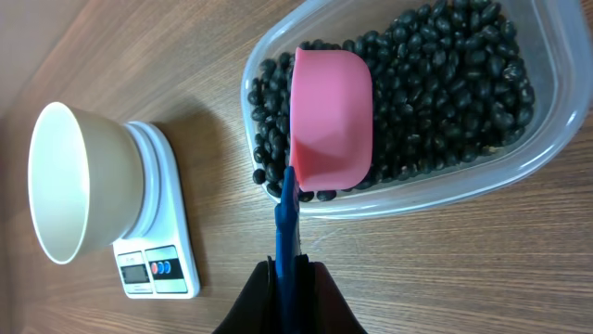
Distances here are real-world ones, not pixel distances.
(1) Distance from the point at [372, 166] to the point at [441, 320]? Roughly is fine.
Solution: About 115 millimetres apart.
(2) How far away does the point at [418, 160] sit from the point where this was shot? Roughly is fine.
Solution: Its depth is about 165 millimetres.
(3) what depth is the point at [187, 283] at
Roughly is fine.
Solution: I'd say 322 millimetres.
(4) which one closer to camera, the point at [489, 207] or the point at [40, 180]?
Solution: The point at [489, 207] is closer.
